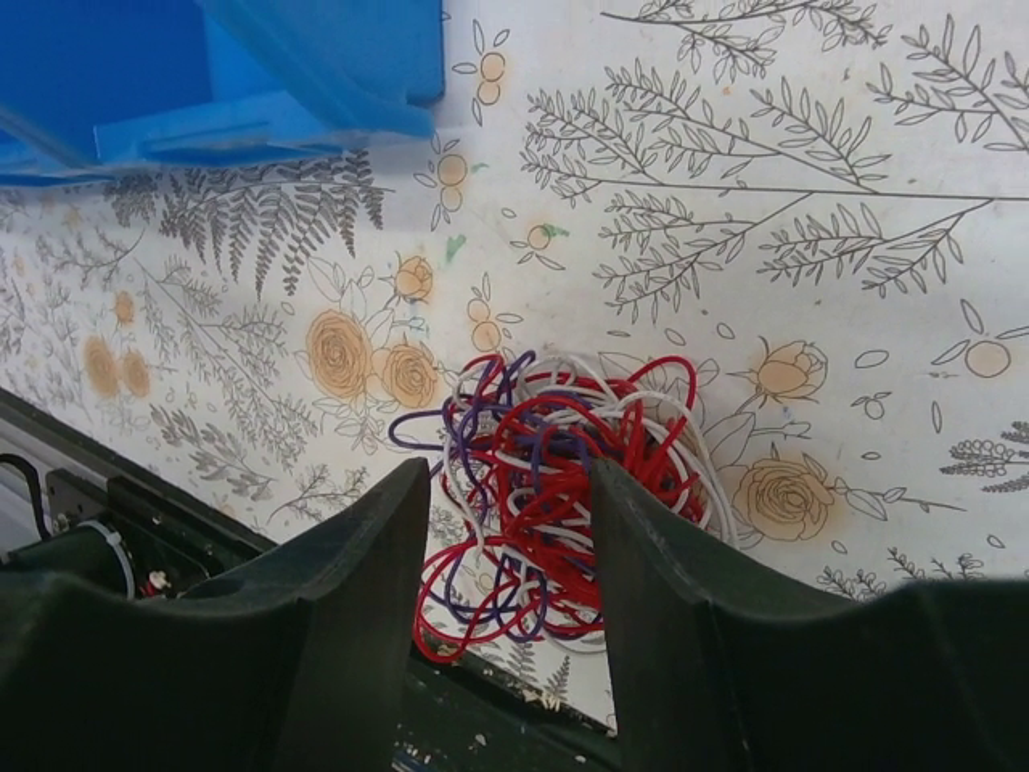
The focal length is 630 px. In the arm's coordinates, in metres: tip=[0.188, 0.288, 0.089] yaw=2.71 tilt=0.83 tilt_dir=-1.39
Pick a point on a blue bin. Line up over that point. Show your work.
Blue bin: at (131, 84)
Going straight down, the gripper lands at: (573, 440)
Gap right in the picture ≈ -0.197 m
Gap up in the picture ≈ 0.117 m
Picture right, in the arm's axes = (cos(yaw), sin(yaw)) = (cos(2.71), sin(2.71)) = (-0.908, 0.418)
Picture up, in the arm's axes = (-sin(yaw), cos(yaw)) = (-0.418, -0.908)
Move = gap right * picture right + gap up * picture up = -0.197 * (-0.908, 0.418) + 0.117 * (-0.418, -0.908) = (0.130, -0.189) m
Target = tip + move = (0.188, 0.288) + (0.130, -0.189) = (0.318, 0.099) m
Length of the move = sqrt(0.130^2 + (-0.189)^2) = 0.229 m
Lined up already (within 0.02 m)? 0.229 >= 0.02, so no
